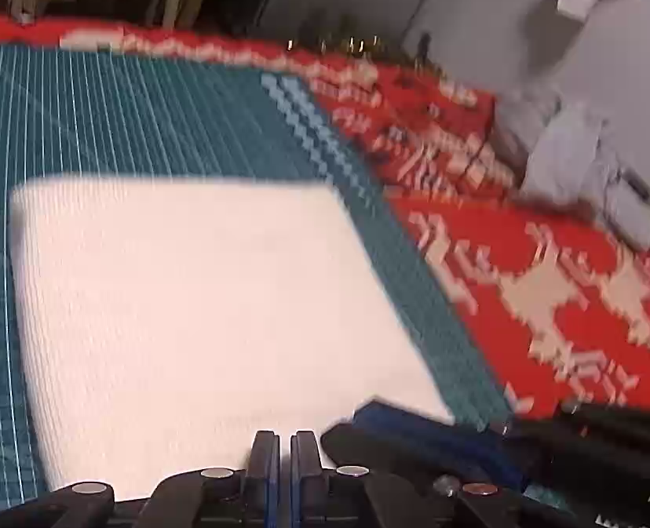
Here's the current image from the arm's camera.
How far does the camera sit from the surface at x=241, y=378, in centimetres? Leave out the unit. 18.2
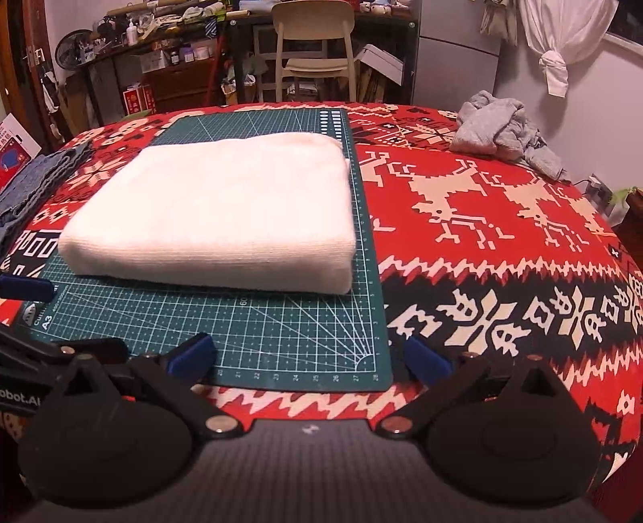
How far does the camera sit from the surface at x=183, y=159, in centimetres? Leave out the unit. 22.8
